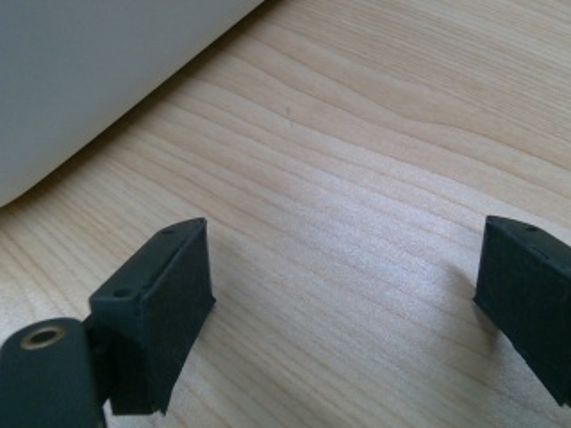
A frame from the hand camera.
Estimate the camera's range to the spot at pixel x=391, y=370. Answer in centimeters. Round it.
About 10 centimeters.
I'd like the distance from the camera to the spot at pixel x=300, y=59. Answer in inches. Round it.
About 6 inches.
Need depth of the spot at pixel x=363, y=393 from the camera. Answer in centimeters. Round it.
About 10 centimeters.
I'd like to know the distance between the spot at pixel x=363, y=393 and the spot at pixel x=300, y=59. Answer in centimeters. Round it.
About 12 centimeters.
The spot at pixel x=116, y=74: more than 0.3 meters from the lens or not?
No.
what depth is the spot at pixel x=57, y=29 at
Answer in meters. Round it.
About 0.09 meters.
